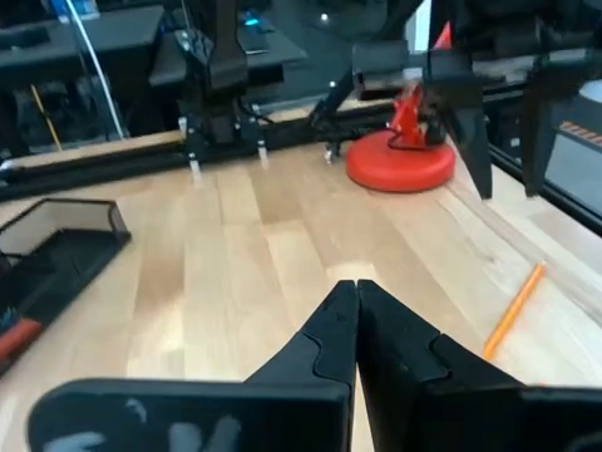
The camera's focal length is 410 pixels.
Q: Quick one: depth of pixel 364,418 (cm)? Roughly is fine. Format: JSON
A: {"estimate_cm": 28}
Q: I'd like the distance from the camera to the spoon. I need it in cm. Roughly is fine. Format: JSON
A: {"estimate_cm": null}
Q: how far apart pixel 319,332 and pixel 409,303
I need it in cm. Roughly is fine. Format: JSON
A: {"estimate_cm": 30}
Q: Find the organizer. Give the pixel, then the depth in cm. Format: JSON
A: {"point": [20, 283], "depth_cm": 38}
